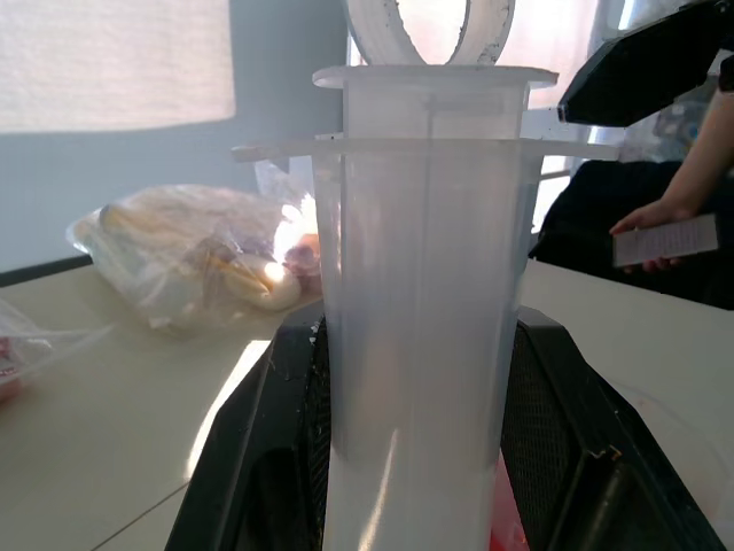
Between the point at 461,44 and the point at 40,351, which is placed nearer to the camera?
the point at 461,44

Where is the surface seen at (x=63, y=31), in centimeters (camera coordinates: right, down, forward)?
(-43.6, -35.6, 63.4)

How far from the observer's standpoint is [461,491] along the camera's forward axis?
0.291ft

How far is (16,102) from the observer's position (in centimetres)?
63.8

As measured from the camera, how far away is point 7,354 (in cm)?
31.8

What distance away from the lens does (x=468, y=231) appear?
7.0cm

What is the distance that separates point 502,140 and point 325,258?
0.035 meters

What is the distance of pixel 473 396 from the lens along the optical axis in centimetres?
8.0

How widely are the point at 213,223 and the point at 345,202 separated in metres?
0.480

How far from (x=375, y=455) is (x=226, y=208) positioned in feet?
1.672

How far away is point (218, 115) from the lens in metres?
0.870

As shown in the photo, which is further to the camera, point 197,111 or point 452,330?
point 197,111

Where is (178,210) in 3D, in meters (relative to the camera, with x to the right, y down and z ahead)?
(-0.228, -0.083, 0.539)

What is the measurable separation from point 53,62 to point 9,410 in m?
0.556

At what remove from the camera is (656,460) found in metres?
0.060

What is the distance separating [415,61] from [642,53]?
0.125 meters

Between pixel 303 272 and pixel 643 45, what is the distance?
38.5 centimetres

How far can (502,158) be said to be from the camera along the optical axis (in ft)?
0.222

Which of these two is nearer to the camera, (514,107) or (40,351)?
(514,107)

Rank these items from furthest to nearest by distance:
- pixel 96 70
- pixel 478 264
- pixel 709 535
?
pixel 96 70 > pixel 478 264 > pixel 709 535

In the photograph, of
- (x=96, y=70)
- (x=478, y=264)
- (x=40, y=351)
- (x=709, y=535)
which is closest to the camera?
(x=709, y=535)

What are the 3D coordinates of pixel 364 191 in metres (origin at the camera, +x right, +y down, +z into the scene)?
(-0.001, -0.014, 0.071)

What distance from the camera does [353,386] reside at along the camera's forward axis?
8.2cm
